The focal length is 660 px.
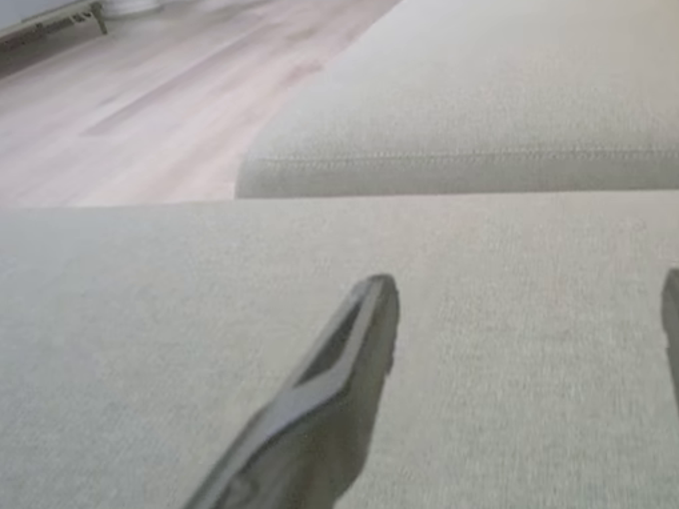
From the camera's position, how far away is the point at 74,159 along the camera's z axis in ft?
6.10

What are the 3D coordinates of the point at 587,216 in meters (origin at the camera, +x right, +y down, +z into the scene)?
(0.158, -0.025, 0.405)

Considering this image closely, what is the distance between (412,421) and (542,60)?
22.58 inches

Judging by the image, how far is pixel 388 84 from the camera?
761 mm

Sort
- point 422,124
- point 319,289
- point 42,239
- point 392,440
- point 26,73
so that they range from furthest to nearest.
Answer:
1. point 26,73
2. point 422,124
3. point 42,239
4. point 319,289
5. point 392,440

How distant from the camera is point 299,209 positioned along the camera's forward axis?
516 millimetres

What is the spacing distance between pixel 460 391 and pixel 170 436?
5.08 inches

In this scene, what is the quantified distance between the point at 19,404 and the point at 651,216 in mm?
361

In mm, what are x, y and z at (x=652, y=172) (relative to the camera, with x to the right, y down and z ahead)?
(291, -78, 571)

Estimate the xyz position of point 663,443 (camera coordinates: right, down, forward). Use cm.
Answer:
(12.5, 7.6, 23.8)

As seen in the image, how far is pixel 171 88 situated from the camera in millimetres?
2266

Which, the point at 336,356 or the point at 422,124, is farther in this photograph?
the point at 422,124

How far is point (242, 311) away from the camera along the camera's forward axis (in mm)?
390

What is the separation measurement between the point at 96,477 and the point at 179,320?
0.10 meters

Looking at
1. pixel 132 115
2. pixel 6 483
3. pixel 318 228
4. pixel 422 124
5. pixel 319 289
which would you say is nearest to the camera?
pixel 6 483

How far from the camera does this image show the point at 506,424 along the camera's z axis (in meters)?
0.27

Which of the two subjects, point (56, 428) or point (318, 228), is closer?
point (56, 428)

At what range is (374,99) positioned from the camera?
2.412 feet

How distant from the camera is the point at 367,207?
49.7 centimetres

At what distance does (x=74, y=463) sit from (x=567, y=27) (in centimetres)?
77.5

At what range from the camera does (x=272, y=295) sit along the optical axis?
0.40 metres

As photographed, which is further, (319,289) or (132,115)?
(132,115)

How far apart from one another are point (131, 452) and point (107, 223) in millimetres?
279
